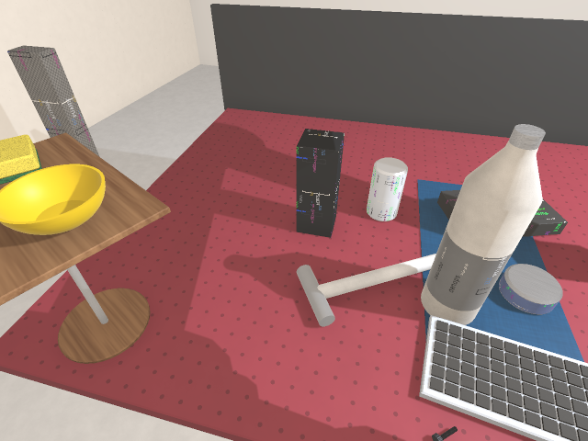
<question>Can you tell how far the can at pixel <386, 188> is from the camera?
A: 53.3 inches
B: 105.4 inches
C: 27.0 inches
D: 13.7 inches</question>
<answer>C</answer>
<question>Tell me which of the bowl at pixel <52, 199> and the hammer at pixel <354, 284> sits nearer to the lens.
A: the hammer
B: the bowl</question>
<answer>B</answer>
<question>Could you figure out which of point <16, 308> and the box at pixel <318, 181> is farther away?
A: the box at pixel <318, 181>
B: point <16, 308></question>
<answer>B</answer>
<question>Looking at this photo, what's the depth of point <46, 274>?
A: 12.1 inches
B: 8.0 inches</question>
<answer>A</answer>
<question>What's the camera-distance offset of point <578, 265> beyond point <57, 226>?
A: 18.5 inches
B: 13.0 inches</question>
<answer>B</answer>
<question>point <526, 308> vs point <547, 188>, which is further away
A: point <547, 188>
B: point <526, 308></question>
<answer>A</answer>
